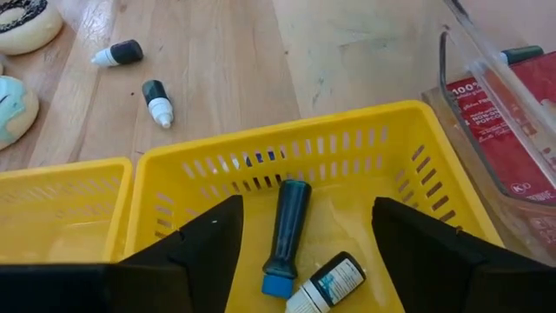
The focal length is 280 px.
Q1. If you counted objects on each side of the photo's vertical midline, which side's count, left or right, would include the yellow basket seen at <369, 152>?
A1. right

Q2. Suppose two copies of the yellow basket seen at <369, 152> slid sideways at the same speed in opposite directions. Which way, right or left, is the one that exits the photo first going?
A2. right

